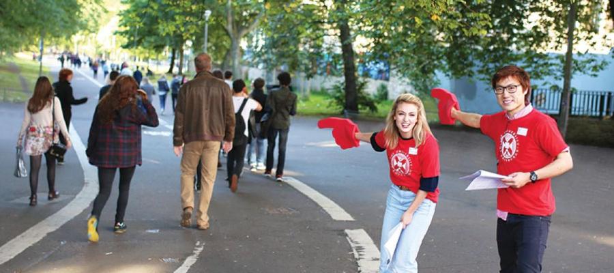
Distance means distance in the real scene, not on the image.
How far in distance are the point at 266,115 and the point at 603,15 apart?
19771 millimetres

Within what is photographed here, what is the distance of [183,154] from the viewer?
29.1 feet

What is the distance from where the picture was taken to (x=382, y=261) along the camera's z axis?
5.21 metres

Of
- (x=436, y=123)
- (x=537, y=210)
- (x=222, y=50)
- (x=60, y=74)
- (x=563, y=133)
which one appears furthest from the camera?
(x=222, y=50)

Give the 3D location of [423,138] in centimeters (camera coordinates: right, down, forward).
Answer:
(74, 1, 515)

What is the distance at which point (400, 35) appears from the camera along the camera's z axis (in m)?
26.0

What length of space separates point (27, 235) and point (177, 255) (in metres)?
1.78

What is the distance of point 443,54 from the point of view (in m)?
27.5

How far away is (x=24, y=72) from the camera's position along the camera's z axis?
6775 centimetres

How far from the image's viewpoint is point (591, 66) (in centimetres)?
2555

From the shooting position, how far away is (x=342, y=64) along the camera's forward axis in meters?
35.5

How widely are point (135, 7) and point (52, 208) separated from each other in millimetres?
39808

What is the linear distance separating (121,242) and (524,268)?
4.38 m

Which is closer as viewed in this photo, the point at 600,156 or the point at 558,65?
the point at 600,156

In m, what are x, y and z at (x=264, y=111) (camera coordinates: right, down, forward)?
(-0.76, -0.44, 14.36)

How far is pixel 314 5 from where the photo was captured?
22969mm

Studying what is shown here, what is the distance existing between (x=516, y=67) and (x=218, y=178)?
8.80 meters

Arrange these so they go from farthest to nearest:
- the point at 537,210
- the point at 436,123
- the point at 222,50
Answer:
the point at 222,50 > the point at 436,123 > the point at 537,210

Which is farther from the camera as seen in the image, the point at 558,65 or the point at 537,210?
the point at 558,65

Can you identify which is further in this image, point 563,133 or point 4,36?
point 4,36

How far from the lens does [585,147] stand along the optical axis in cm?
2255

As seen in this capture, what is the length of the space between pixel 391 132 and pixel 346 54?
28707mm

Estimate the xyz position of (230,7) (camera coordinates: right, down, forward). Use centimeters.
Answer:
(-406, -680, 4262)
